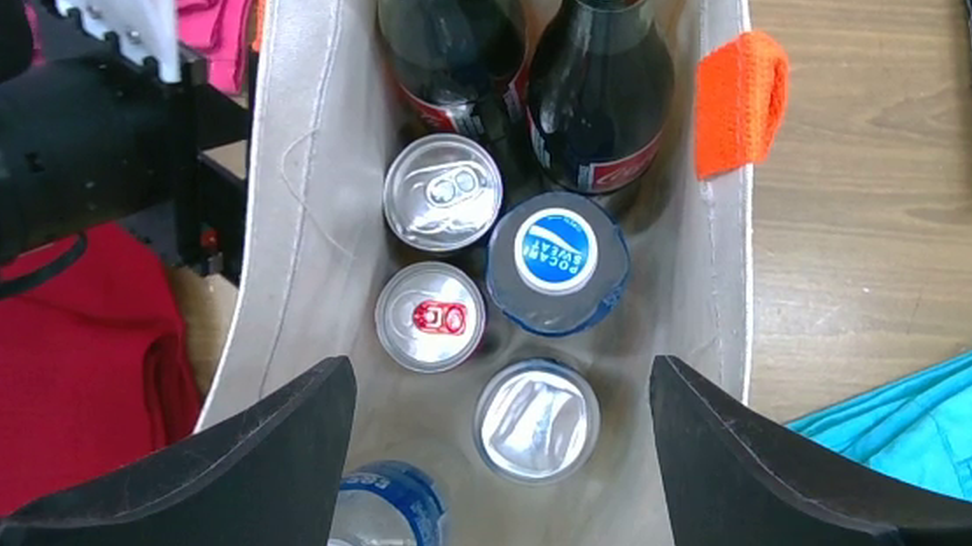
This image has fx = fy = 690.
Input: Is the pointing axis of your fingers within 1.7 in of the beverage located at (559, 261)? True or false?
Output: false
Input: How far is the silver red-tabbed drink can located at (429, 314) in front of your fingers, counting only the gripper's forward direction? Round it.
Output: 12 cm
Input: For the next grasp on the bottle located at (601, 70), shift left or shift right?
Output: right
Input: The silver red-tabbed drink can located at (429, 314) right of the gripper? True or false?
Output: false
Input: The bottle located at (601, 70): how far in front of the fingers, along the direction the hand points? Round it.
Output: 12 cm
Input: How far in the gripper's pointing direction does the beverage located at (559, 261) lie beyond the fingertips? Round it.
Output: 8 cm
